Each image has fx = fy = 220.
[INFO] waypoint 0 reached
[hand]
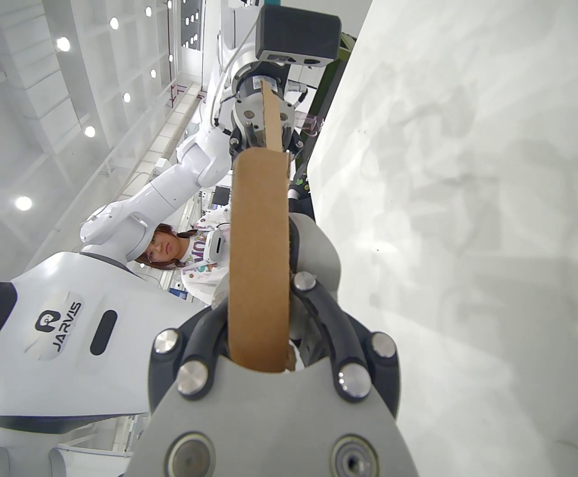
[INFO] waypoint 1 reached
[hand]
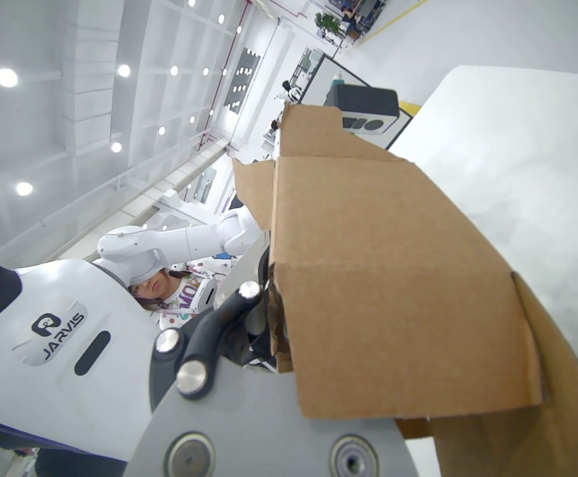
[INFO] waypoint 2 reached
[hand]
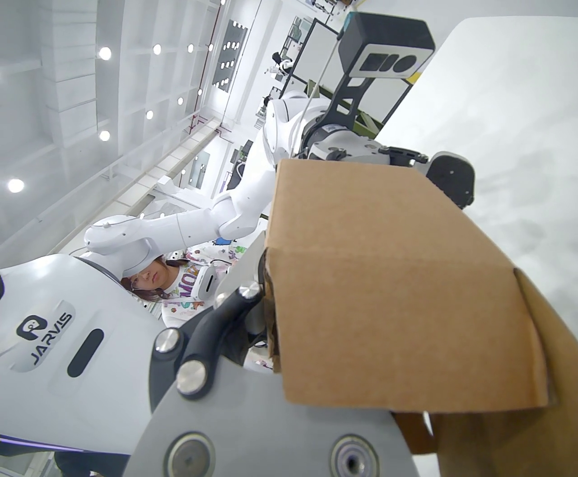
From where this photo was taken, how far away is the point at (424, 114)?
39.1 cm
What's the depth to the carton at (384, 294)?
5.9 cm
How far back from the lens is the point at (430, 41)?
14.9 cm
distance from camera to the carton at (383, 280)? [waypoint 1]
6.4 cm
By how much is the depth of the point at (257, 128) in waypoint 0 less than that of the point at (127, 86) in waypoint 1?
377.8 cm
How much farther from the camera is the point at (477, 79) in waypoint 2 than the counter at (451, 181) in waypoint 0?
8.6 cm
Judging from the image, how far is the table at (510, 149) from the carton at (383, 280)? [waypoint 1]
35.4 cm
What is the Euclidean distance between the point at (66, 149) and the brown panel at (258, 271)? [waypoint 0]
561.7 cm
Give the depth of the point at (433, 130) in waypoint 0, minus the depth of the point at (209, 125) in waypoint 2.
-634.6 cm
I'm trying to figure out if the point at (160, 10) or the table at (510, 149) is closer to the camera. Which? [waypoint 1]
The table at (510, 149)
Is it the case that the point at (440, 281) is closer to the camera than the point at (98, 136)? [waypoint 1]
Yes
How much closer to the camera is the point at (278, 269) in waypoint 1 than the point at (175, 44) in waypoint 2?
468.0 cm
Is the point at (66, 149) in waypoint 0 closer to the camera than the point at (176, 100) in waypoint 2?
Yes
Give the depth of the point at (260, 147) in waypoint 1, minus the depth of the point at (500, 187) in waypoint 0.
605.3 cm
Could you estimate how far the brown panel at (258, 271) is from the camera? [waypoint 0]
7.6 cm
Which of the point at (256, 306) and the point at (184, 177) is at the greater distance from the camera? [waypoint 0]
The point at (184, 177)
